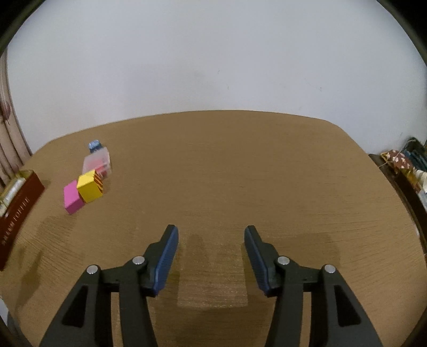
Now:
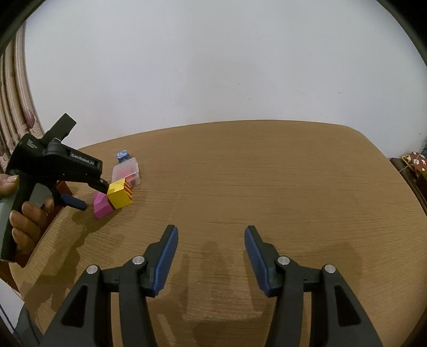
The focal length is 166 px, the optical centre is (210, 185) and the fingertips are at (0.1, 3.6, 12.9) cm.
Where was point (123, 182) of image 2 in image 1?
[93, 173]
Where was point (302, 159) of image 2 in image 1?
[281, 150]
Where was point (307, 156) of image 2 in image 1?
[287, 148]
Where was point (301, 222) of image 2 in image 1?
[282, 215]
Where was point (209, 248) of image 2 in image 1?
[192, 241]
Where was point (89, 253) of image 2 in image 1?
[61, 249]
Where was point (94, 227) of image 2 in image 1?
[64, 222]
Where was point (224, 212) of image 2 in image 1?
[202, 203]
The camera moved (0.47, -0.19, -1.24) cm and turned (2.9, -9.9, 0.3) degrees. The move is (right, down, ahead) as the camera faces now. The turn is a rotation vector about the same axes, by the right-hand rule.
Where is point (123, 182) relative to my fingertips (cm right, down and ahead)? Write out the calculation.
Same point in image 1: (93, 173)
Lens distortion: too large to triangulate
Depth by eye ~ 22.8 cm
Right of the camera ~ -13.3 cm
Down from the camera ~ -0.4 cm
From the fingertips = (right, down, depth) - fingertips = (-13.3, -0.4, 22.8) - (0.1, 3.6, 12.9) = (-13.4, -4.0, 9.9) cm
Between the fingers? no
